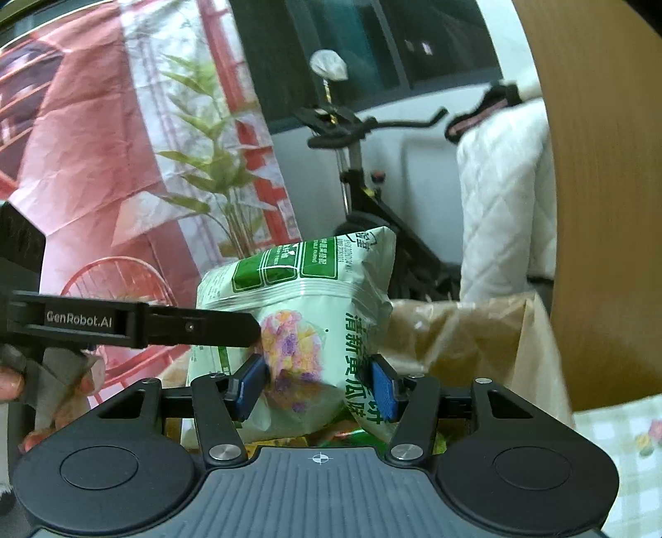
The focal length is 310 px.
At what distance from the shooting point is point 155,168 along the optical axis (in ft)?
2.602

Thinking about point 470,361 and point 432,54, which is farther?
point 432,54

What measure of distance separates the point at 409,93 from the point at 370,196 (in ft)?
1.895

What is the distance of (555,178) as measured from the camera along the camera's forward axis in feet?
1.050

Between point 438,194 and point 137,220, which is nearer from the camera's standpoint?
point 137,220

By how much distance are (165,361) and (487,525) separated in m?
1.085

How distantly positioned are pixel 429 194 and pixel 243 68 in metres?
0.900

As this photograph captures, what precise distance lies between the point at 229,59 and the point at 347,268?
106.5 centimetres

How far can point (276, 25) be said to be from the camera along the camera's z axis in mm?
1244

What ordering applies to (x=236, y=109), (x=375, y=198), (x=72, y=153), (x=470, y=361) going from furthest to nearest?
(x=375, y=198)
(x=236, y=109)
(x=72, y=153)
(x=470, y=361)

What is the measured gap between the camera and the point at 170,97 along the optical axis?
0.749m

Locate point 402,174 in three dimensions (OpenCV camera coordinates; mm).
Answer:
(371, -518, 1292)

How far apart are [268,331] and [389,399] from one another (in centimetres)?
7.4

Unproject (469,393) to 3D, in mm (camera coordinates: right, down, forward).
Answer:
(46, 33, 85)

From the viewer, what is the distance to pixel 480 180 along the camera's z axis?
1.872 ft

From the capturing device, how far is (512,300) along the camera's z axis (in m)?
0.223

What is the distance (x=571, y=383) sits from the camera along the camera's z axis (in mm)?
423

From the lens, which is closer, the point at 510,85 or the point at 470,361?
the point at 470,361

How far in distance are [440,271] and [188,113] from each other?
3.245 ft

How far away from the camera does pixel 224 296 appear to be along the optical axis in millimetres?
164

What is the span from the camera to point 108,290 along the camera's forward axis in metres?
0.791

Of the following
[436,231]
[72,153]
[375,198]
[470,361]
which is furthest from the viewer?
[436,231]

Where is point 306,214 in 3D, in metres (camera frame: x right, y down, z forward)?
(-0.068, -0.373, 1.514)
